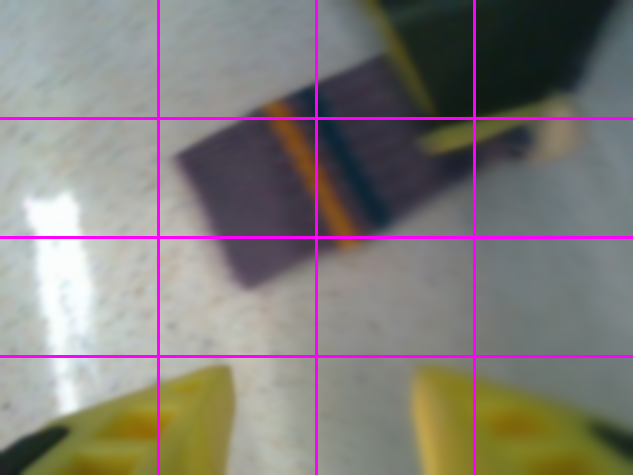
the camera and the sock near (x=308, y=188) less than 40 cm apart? yes
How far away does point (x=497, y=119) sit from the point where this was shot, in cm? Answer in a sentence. Point (x=497, y=119) is at a depth of 10.1 cm.
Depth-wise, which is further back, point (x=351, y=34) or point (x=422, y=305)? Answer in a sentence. In terms of distance to the camera, between point (x=351, y=34) and point (x=422, y=305) the larger belongs to point (x=351, y=34).
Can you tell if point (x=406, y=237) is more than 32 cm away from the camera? no
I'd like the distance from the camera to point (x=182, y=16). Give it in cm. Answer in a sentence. Seen from the camera, point (x=182, y=16) lies at a depth of 20.5 cm.
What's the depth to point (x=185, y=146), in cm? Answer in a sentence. Point (x=185, y=146) appears at a camera distance of 18.9 cm.
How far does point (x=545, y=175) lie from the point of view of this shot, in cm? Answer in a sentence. Point (x=545, y=175) lies at roughly 21.1 cm from the camera.
